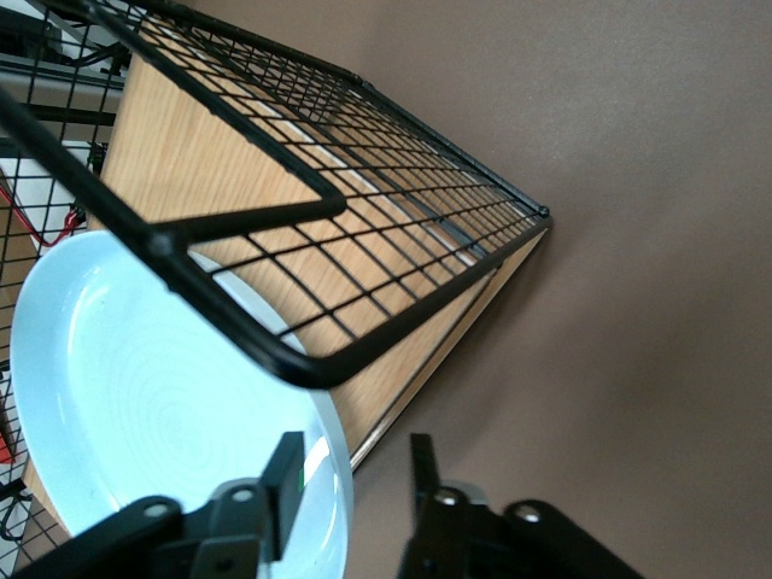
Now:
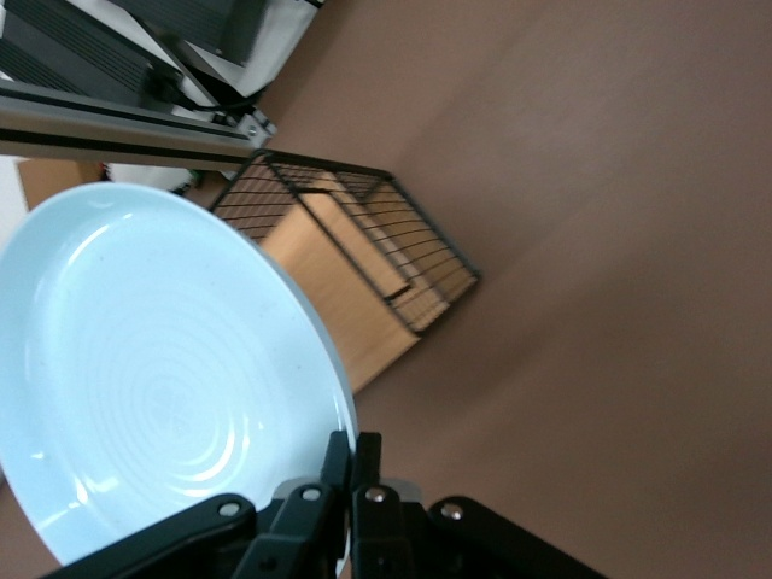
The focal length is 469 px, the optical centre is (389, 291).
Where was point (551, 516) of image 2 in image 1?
out of view
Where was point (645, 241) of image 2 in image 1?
out of view
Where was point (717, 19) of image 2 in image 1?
out of view
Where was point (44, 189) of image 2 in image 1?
out of view
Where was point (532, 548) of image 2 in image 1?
on the gripper
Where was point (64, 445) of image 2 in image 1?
out of view
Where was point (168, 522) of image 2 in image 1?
on the gripper
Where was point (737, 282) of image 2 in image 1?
out of view
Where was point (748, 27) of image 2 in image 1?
out of view
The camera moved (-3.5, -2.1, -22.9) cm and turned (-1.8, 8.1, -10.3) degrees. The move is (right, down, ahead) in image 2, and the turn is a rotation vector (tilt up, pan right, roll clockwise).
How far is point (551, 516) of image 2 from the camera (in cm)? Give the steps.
Match in image 1: out of view, so can't triangulate
Depth ≈ 53.5 cm
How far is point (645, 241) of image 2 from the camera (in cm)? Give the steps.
Match in image 1: out of view, so can't triangulate
Depth ≈ 45.2 cm
